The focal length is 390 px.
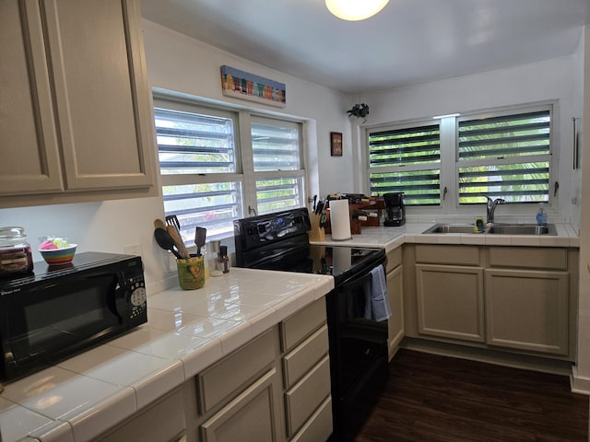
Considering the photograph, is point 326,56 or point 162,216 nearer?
point 162,216

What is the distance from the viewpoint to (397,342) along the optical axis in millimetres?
2645

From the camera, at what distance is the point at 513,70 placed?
9.55 ft

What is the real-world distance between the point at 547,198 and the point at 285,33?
235cm

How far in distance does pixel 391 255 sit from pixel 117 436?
6.51ft

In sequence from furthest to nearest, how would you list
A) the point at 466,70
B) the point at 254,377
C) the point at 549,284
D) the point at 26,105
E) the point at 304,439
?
the point at 466,70 → the point at 549,284 → the point at 304,439 → the point at 254,377 → the point at 26,105

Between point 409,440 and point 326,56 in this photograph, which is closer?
point 409,440

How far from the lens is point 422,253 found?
2.71 m

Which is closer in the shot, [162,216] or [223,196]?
[162,216]

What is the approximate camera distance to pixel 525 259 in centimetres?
240

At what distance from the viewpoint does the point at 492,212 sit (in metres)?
2.99

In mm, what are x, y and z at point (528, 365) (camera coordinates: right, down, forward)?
(1551, 958, 2557)

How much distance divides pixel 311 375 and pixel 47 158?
4.08ft

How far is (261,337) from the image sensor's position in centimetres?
134

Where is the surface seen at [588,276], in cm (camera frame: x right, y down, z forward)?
(163, 31, 213)

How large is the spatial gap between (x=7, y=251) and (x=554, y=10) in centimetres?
247

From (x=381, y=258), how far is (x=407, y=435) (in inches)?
36.5

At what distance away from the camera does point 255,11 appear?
1.73m

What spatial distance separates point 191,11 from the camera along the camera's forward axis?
5.58 ft

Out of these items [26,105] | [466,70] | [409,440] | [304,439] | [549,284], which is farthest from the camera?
[466,70]

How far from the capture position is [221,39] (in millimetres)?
2029

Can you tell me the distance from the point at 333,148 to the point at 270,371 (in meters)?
2.28

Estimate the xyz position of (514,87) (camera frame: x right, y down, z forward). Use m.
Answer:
(1.67, -1.02, 2.92)
